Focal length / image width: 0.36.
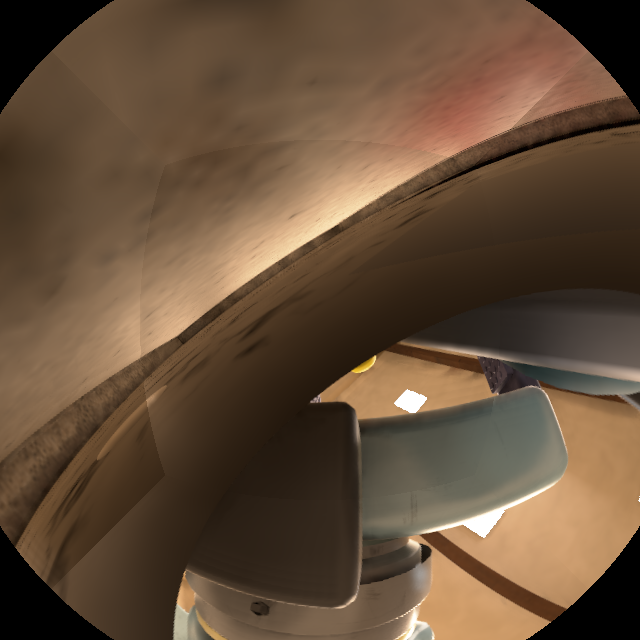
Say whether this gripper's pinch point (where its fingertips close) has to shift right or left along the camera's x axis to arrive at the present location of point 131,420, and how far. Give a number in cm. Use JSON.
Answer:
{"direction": "left", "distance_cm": 8.7}

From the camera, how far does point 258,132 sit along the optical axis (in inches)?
3.43

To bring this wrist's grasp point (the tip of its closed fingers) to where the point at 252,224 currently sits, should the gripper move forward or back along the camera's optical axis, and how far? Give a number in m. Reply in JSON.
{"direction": "forward", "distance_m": 0.145}

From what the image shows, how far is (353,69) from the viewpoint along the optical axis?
0.200 feet

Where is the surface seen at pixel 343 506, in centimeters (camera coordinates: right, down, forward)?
(0.3, 2.5, 2.4)

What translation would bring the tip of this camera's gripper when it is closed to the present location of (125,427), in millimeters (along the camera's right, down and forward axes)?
(-87, 52, -51)

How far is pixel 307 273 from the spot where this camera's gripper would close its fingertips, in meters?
0.026

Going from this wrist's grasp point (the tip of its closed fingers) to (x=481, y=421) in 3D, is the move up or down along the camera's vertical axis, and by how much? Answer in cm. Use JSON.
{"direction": "down", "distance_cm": 3.0}

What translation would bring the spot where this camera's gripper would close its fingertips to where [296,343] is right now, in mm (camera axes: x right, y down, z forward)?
(-5, 8, -85)

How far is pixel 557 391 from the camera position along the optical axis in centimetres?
185.0

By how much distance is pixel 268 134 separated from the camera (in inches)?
3.70

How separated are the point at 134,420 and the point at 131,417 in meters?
0.023

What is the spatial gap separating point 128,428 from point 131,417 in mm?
28

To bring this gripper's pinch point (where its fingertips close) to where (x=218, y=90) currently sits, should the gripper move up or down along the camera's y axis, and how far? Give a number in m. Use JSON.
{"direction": "up", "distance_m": 0.075}

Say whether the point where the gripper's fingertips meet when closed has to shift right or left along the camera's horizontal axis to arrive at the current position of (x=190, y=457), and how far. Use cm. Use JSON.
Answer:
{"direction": "left", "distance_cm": 1.6}

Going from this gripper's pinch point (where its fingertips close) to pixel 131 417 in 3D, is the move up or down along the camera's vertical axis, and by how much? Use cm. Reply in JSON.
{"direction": "down", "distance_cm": 5.3}

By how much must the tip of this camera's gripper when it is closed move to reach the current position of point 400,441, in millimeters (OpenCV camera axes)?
(18, 33, -72)

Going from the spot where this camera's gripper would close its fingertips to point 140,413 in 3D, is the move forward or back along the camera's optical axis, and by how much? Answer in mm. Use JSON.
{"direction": "back", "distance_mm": 47}

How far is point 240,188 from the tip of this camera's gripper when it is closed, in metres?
0.113

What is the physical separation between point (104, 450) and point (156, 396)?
0.039m
